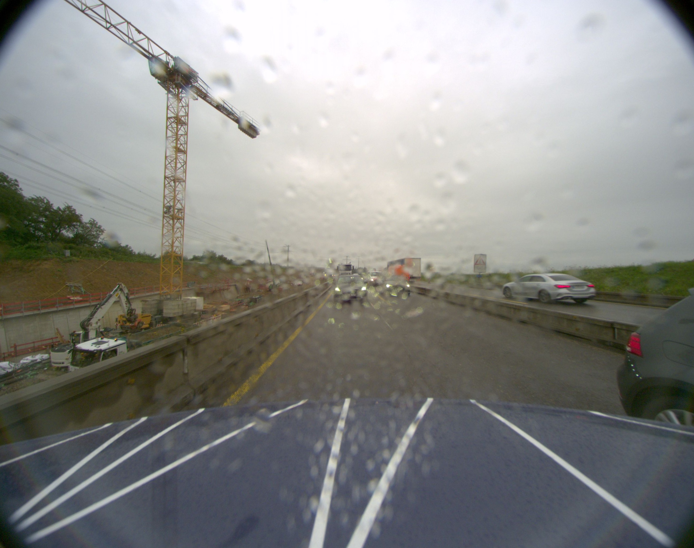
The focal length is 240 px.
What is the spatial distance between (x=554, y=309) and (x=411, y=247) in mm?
25949

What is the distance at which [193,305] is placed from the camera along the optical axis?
3294cm

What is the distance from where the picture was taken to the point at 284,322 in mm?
7652

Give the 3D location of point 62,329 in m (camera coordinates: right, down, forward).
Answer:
(-33.32, 6.20, 28.43)

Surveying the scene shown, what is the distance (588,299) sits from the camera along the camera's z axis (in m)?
9.45

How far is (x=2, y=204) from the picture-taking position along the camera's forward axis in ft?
127

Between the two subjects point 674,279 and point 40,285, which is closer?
point 674,279

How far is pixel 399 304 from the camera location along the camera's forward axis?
1274cm

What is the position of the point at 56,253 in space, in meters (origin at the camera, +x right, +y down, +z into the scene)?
(-46.49, -3.68, 38.78)

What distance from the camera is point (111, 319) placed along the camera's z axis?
112 feet

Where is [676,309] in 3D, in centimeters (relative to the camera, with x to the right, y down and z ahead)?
(259, 26, 192)

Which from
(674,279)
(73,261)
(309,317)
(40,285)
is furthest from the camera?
(73,261)

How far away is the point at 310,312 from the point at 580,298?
10988 millimetres

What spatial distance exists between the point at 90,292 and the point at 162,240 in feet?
51.8

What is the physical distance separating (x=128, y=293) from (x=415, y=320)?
26164mm

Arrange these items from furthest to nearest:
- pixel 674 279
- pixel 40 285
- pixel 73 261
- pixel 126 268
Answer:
pixel 126 268, pixel 73 261, pixel 40 285, pixel 674 279

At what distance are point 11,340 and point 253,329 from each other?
3728 cm

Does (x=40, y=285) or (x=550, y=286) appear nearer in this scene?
(x=550, y=286)

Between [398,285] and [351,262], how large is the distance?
1145 inches

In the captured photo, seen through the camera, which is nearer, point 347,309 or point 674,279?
point 347,309

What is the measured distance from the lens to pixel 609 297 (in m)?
9.23

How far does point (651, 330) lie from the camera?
6.65ft

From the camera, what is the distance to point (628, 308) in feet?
7.30
